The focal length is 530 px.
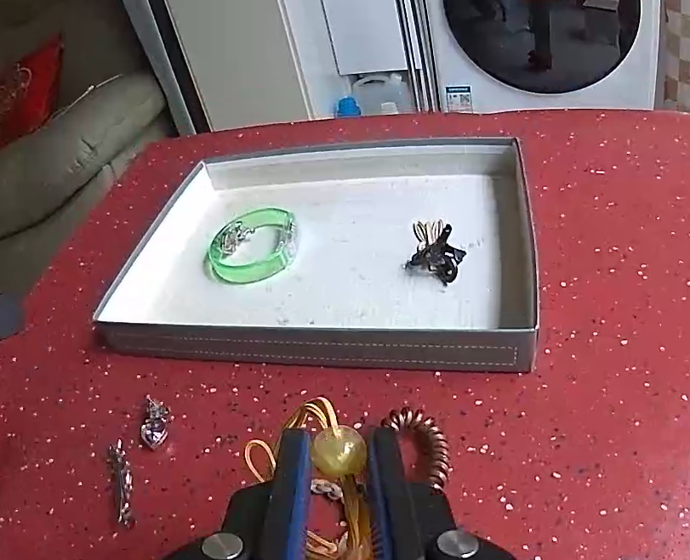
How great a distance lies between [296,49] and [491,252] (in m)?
0.87

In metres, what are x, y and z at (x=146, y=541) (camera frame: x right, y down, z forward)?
(-0.109, 0.143, 0.248)

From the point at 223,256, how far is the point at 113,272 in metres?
0.12

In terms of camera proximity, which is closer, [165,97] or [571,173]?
[571,173]

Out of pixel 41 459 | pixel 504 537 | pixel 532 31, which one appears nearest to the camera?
pixel 504 537

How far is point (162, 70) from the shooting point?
45.25 inches

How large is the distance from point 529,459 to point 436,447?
0.05 metres

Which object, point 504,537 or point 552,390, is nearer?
point 504,537

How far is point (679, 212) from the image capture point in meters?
0.36

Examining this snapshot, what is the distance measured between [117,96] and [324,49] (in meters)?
0.54

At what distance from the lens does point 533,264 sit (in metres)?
0.30

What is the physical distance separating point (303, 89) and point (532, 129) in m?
0.74

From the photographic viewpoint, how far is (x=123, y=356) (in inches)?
14.17

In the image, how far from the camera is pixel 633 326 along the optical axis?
0.29 meters

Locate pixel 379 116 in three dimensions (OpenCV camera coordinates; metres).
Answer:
(0.039, -0.180, 0.559)

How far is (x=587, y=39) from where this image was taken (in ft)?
3.66

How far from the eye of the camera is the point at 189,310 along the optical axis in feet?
1.24

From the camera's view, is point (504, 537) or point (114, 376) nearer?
point (504, 537)

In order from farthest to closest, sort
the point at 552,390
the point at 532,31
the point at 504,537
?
1. the point at 532,31
2. the point at 552,390
3. the point at 504,537

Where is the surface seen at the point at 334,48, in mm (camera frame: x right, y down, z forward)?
(-25, -636, 1341)

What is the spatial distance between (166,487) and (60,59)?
1487 millimetres

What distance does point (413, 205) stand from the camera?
1.369 ft

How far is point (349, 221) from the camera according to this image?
1.368 feet
